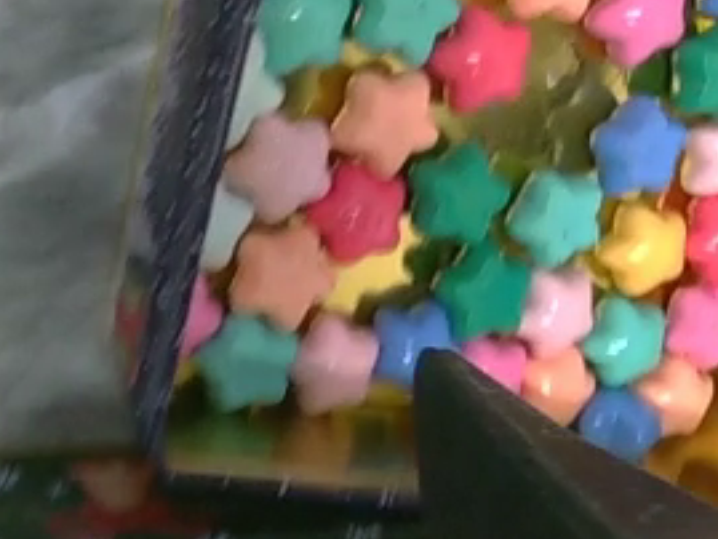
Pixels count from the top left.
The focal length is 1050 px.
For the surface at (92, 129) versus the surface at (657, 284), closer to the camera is the surface at (92, 129).
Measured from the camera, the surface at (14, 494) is 22.0cm away.
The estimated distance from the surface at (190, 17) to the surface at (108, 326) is 7.7cm.
